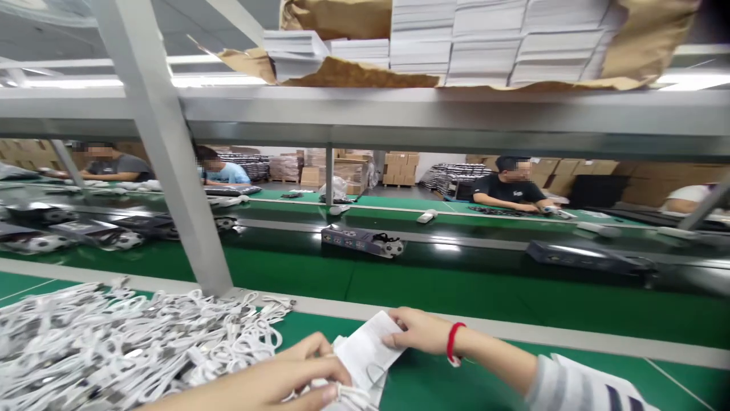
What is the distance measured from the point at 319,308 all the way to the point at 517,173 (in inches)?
64.68

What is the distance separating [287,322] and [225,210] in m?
1.233

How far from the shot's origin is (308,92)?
24.1 centimetres

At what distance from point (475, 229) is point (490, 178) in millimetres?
599

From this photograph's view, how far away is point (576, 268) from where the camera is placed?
2.017 ft

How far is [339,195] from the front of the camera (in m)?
1.211

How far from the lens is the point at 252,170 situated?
589.4 centimetres

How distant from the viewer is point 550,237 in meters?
1.170

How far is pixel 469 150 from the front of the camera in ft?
3.592

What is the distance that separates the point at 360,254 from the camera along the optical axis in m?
0.609

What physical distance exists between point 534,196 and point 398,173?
415.4 cm

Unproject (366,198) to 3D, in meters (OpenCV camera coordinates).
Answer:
(0.016, -0.072, 1.395)

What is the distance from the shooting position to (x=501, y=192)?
1.472 m

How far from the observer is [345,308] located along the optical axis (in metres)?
0.368

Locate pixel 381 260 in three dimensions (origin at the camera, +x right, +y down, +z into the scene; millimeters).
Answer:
(54, 232, 571)

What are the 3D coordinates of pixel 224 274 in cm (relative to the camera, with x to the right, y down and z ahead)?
(-30.9, 20.1, 39.5)
